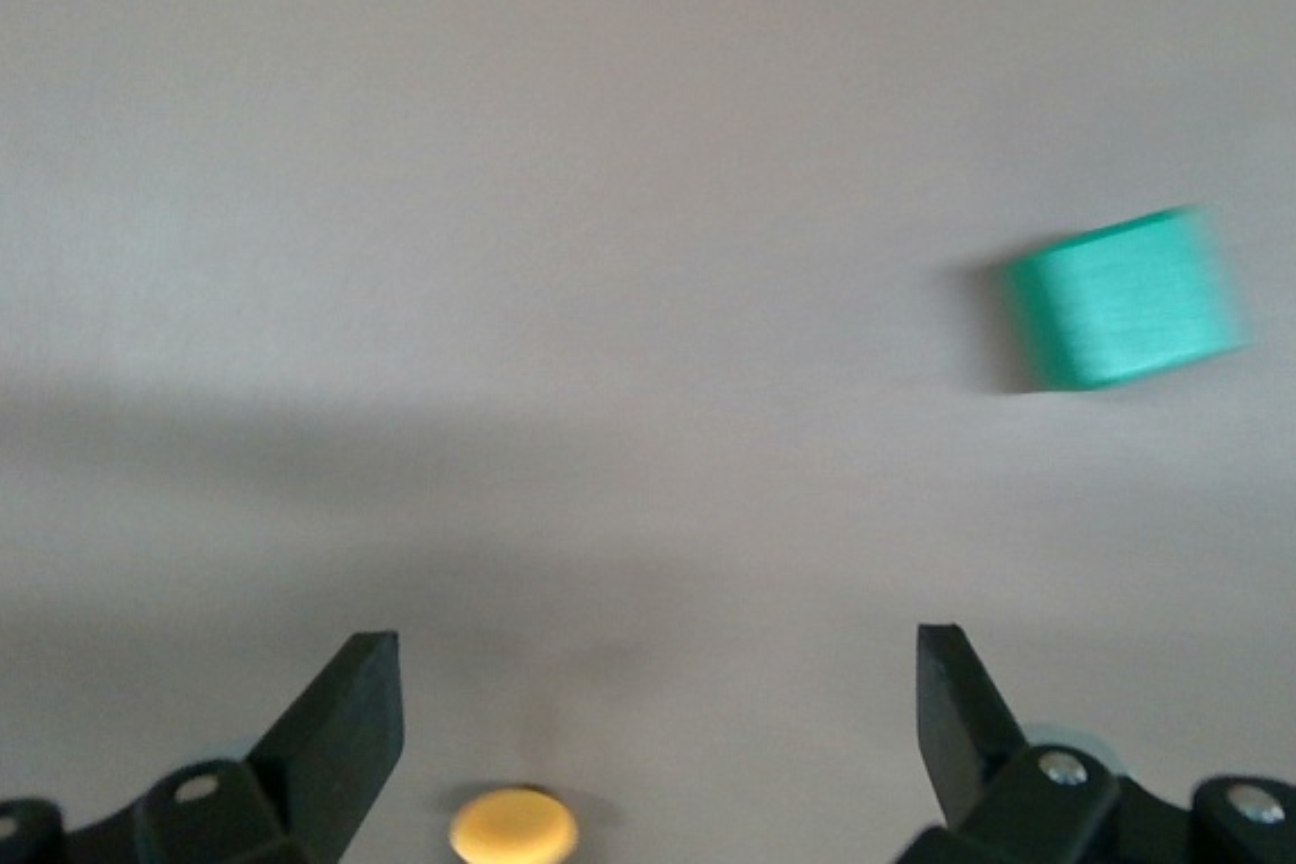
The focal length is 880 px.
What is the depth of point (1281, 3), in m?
0.34
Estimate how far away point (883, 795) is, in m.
0.32
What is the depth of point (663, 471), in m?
0.33
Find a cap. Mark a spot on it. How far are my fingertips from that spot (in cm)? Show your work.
Where the fingertips would meet: pixel (659, 643), depth ~ 16.4 cm
Cap: pixel (512, 824), depth ~ 30.2 cm
Ahead = object depth - fingertip depth = 30.2 - 16.4 = 13.8 cm
Right of the fingertips ~ -6.1 cm
Down from the fingertips ~ 11.4 cm
Distance = sqrt(ahead**2 + right**2 + down**2) = sqrt(13.8**2 + (-6.1)**2 + 11.4**2) = 18.9 cm
